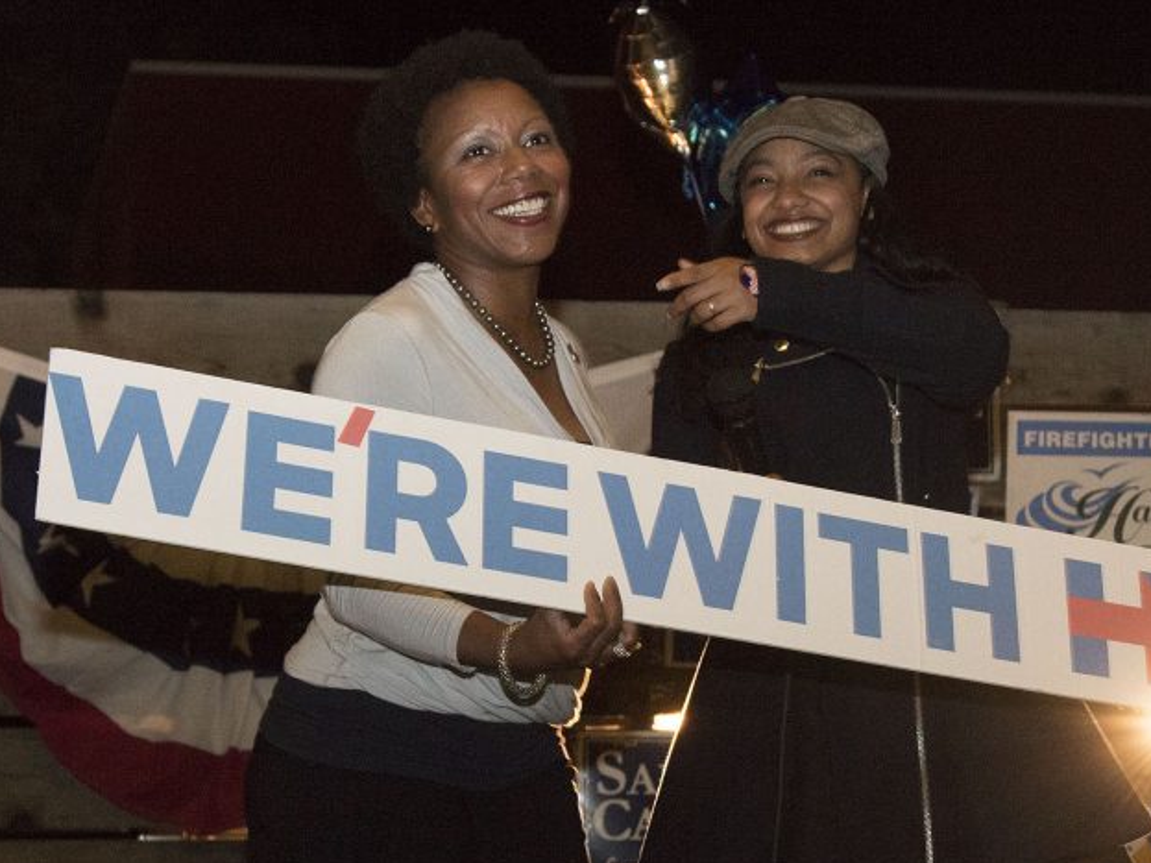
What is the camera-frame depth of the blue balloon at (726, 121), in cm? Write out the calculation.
Opposite edges: (758, 60), (687, 198)
Actual size across the line of sight ≈ 32.8 cm
Size in the image = √((758 - 687)² + (198 - 60)²) = 155 px
Focal length ≈ 1930 px
Distance = focal length · actual size / size in the image = 1930 · 32.8 / 155 = 408.4 cm
